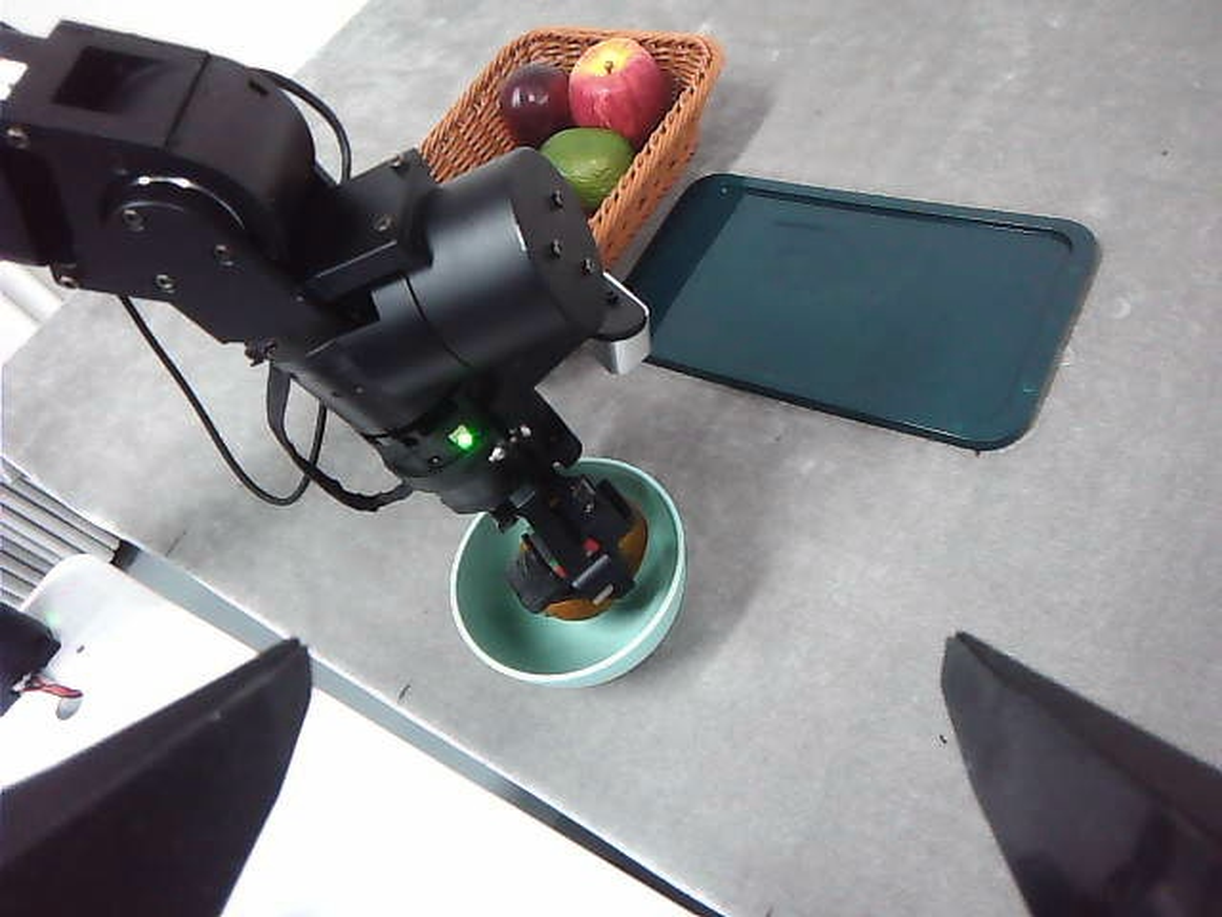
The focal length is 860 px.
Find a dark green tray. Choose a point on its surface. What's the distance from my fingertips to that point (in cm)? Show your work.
Where the fingertips would meet: at (633, 662), depth ≈ 12.3 cm
Dark green tray: at (871, 306), depth ≈ 51.3 cm
Ahead = object depth - fingertip depth = 51.3 - 12.3 = 39.0 cm
Right of the fingertips ≈ 14.5 cm
Down from the fingertips ≈ -11.9 cm
Distance = √(ahead² + right² + down²) = √(39.0² + 14.5² + (-11.9)²) = 43.3 cm
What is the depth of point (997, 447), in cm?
44.3
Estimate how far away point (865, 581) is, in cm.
42.6
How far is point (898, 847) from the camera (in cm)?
36.0
